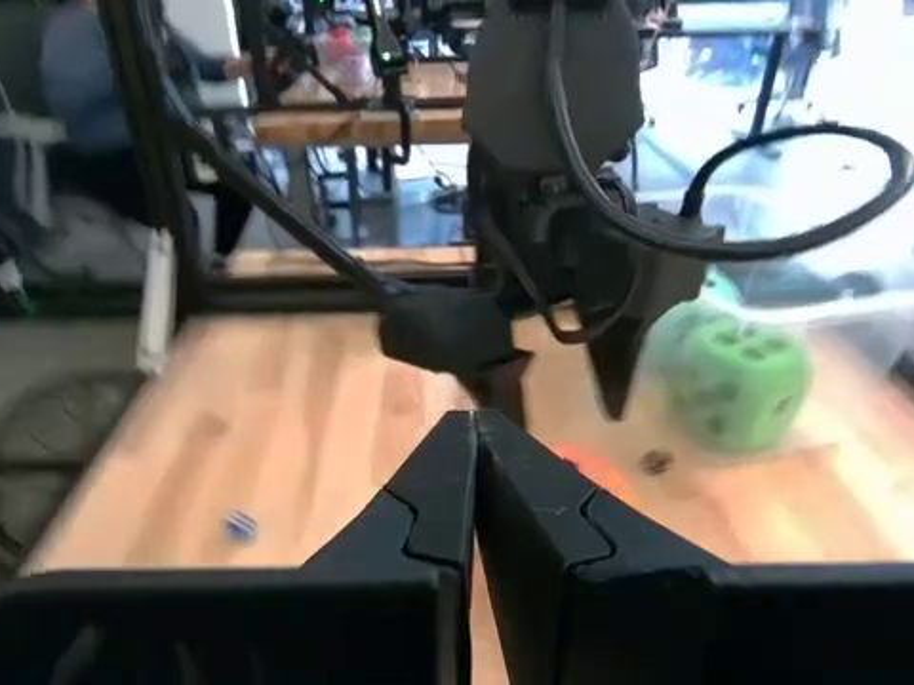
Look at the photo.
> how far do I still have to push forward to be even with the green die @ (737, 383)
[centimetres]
31.9 centimetres ahead.
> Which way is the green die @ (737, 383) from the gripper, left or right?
Right, I think.
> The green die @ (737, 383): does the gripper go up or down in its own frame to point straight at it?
Move the gripper down.
